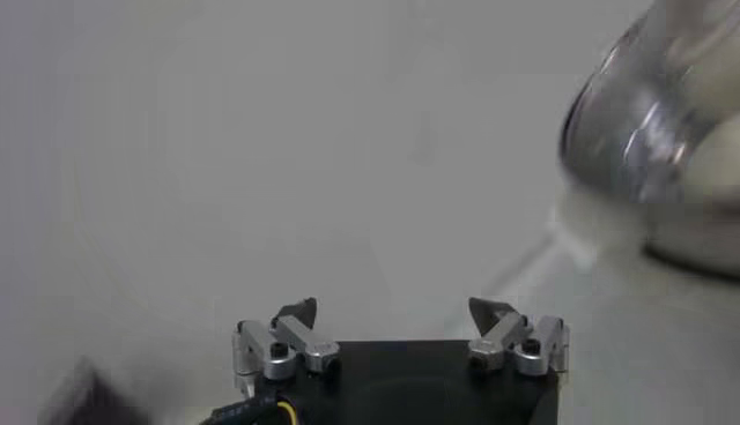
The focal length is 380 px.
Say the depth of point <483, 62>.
0.514 m
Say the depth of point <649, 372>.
0.372 m
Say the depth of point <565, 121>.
0.352 m
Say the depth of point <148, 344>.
0.714 m
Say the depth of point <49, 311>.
0.693 m
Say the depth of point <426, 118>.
0.544 m
